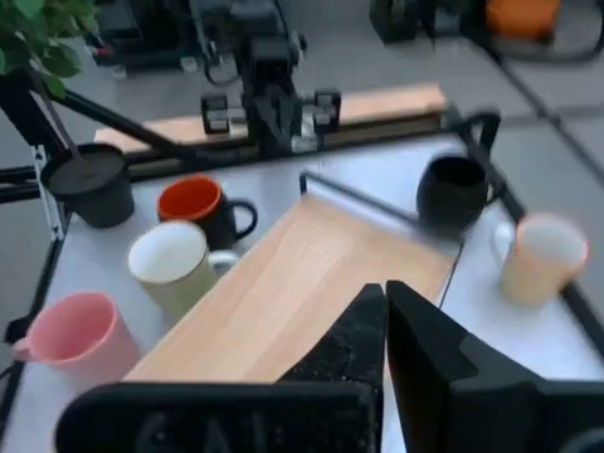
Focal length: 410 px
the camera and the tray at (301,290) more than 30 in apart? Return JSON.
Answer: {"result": false}
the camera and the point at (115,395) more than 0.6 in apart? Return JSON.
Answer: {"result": true}
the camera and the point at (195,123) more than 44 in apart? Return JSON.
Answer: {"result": false}
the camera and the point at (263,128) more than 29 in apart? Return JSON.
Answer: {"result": false}
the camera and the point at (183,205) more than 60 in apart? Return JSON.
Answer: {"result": false}
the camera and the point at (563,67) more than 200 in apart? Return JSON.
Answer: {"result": false}
